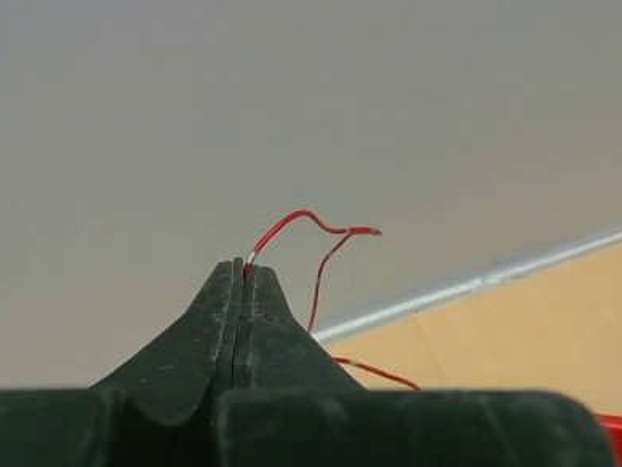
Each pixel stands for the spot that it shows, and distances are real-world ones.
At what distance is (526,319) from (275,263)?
217 millimetres

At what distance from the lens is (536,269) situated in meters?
0.55

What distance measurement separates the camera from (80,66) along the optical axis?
0.29 m

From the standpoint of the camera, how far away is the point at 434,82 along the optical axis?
37.0 cm

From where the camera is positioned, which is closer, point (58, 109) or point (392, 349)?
point (58, 109)

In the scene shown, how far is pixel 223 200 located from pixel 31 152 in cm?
11.9

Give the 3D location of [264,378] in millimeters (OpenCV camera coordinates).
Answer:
(-6, 19, 81)

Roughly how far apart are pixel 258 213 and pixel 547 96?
202 mm

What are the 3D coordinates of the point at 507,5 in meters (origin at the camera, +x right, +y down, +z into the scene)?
(0.107, -0.125, 0.343)

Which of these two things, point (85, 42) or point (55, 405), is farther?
point (85, 42)

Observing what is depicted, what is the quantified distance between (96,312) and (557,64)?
1.141ft

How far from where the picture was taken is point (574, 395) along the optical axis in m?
0.48

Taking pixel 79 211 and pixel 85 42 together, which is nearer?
pixel 85 42

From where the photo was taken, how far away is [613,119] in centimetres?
44.6

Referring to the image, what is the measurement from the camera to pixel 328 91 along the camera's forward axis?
1.152 ft

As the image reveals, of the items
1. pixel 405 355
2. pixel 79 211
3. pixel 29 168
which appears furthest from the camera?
pixel 405 355

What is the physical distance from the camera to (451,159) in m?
0.43

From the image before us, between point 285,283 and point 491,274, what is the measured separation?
0.19 meters

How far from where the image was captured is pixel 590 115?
43.6 cm

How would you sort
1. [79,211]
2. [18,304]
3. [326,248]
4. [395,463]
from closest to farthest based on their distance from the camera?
[395,463]
[79,211]
[18,304]
[326,248]

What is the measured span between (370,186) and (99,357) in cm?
24.9

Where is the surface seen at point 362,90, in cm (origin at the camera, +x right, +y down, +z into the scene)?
(2.9, -8.2, 35.8)

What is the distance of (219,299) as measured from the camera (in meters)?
0.12
